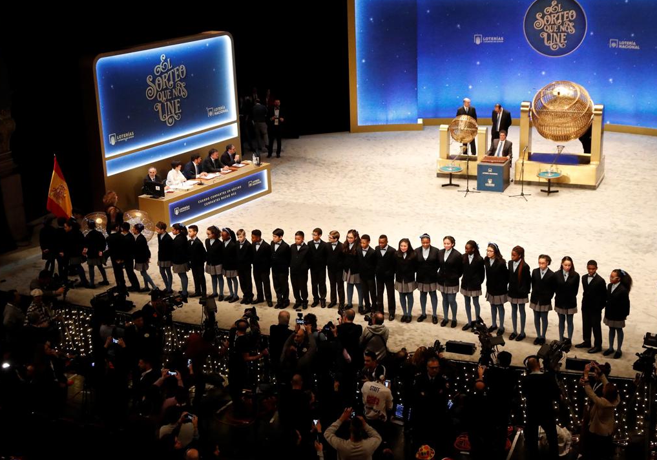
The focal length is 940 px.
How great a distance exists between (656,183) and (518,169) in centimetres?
294

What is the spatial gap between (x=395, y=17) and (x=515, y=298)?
13.7m

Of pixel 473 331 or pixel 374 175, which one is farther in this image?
pixel 374 175

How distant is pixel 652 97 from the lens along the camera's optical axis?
77.9 ft

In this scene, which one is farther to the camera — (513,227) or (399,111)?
(399,111)

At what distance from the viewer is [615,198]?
19.3 meters

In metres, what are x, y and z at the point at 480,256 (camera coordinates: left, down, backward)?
(-2.43, 0.42, -14.92)

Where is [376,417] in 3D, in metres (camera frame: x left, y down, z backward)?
(-0.55, 2.13, -10.64)

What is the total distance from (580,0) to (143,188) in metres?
12.5

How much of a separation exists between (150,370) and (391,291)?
4338mm

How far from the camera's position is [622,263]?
15.8 meters

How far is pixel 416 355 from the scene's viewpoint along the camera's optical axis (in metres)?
10.8

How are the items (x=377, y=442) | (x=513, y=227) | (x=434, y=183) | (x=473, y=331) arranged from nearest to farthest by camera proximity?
(x=377, y=442), (x=473, y=331), (x=513, y=227), (x=434, y=183)

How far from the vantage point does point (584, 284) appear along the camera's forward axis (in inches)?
496

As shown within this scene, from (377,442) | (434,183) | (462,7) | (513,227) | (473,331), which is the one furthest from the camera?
(462,7)

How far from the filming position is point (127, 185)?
18973 millimetres

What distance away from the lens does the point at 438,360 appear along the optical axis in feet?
34.5

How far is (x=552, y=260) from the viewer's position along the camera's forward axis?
15.9 metres

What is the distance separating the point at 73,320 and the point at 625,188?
11.9m

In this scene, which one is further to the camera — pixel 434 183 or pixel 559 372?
pixel 434 183

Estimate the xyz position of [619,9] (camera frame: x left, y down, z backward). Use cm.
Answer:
(-736, -558, -2358)

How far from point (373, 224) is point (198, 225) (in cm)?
363

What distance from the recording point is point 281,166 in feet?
75.8
